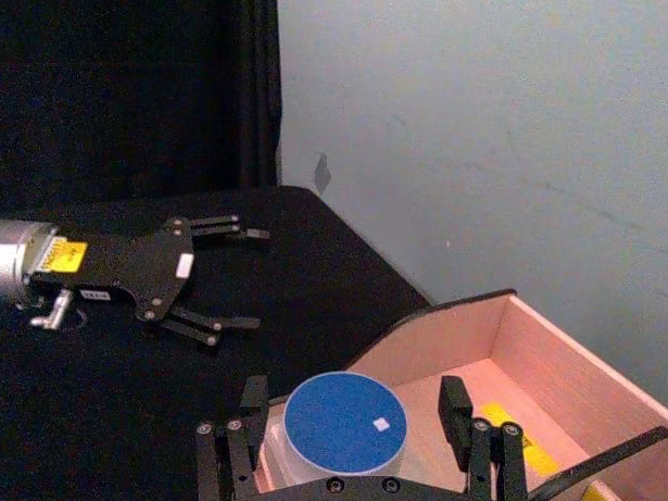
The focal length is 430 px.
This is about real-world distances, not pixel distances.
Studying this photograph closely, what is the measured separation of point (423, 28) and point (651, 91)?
0.812ft

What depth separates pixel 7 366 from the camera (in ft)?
1.25

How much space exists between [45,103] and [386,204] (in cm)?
58.5

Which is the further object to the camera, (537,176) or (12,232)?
(537,176)

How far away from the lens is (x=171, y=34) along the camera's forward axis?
75.6 centimetres

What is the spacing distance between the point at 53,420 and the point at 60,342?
10.0 cm

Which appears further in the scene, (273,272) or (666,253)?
(273,272)

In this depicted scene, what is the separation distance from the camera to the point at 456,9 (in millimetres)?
397

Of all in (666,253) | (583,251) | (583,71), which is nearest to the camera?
(666,253)

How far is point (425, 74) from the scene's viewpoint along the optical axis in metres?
0.46

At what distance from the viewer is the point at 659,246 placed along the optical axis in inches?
10.77

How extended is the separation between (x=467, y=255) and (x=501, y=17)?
219mm

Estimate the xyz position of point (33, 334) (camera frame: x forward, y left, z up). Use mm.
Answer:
(422, 300, -84)

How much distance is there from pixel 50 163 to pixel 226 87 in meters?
0.35

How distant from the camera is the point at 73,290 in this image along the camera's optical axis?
0.28 m

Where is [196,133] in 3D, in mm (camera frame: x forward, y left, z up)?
(850, 274, 233)

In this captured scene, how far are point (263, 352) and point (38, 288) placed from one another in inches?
7.90

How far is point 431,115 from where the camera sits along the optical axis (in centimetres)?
45.9

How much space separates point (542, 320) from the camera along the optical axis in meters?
0.26

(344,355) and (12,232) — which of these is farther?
(344,355)

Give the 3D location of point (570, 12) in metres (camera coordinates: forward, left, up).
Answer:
(0.300, -0.167, 0.168)

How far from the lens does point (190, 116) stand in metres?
0.83

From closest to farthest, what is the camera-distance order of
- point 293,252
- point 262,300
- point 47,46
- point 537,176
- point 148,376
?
point 537,176 < point 148,376 < point 262,300 < point 293,252 < point 47,46
